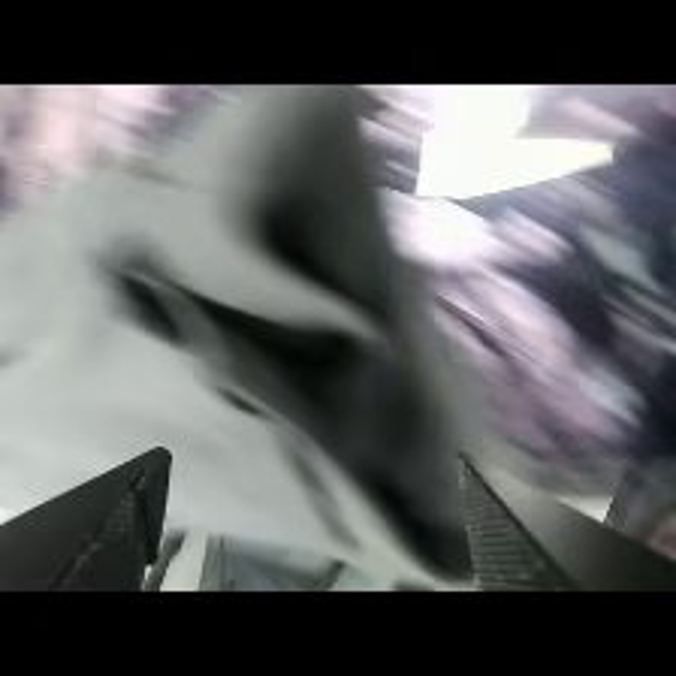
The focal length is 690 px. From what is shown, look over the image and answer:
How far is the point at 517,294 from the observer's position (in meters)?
0.212

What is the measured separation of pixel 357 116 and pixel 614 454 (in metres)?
0.134

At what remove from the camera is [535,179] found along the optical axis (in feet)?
0.622

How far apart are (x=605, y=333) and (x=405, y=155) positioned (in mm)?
79

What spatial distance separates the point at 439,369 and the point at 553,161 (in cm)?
8.3

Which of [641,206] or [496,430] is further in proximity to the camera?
[496,430]

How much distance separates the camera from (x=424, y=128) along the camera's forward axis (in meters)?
0.200

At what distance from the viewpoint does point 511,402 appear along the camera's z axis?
0.774 ft

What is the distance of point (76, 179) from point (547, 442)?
21.8 cm

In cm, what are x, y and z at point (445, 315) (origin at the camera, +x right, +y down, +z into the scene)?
(5.0, -2.0, 23.1)

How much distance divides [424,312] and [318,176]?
0.057 meters

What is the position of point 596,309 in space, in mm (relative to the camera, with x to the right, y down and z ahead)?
(87, -19, 201)

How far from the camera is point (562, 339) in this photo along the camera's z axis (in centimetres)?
21.2

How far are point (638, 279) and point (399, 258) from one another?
7.2 centimetres

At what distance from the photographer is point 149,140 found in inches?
10.32

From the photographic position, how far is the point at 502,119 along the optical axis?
0.609 ft

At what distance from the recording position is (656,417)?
0.684ft

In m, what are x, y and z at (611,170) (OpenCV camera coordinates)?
(0.081, -0.053, 0.178)

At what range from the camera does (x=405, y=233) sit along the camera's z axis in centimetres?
22.2
